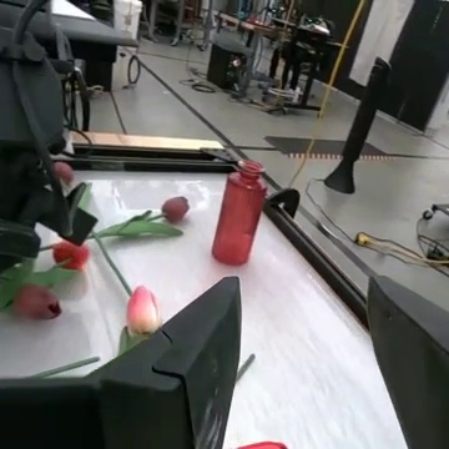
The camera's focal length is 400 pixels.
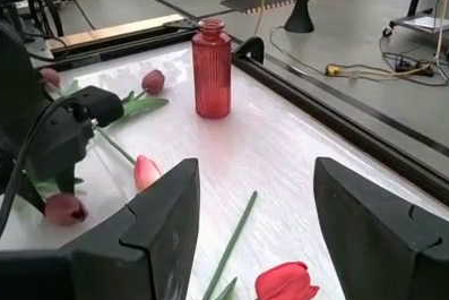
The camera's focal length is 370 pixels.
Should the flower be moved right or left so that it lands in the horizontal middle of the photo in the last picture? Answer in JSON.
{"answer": "right"}
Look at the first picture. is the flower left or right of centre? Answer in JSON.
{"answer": "left"}
